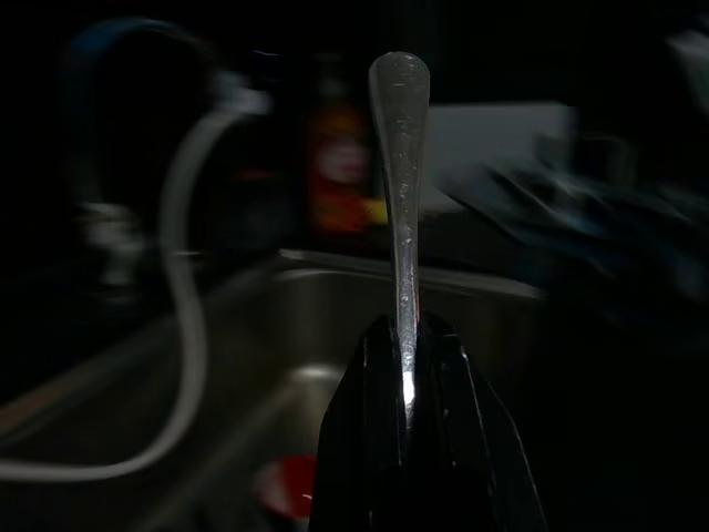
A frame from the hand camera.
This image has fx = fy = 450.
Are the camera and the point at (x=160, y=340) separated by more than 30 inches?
no

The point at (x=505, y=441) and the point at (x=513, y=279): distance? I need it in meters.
Just about 0.534 meters.

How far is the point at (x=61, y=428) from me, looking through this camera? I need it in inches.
It's roughly 15.3 inches from the lens.

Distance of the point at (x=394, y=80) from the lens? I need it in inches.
4.8 inches.

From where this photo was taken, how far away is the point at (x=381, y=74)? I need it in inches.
4.9 inches.

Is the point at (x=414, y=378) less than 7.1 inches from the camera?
yes

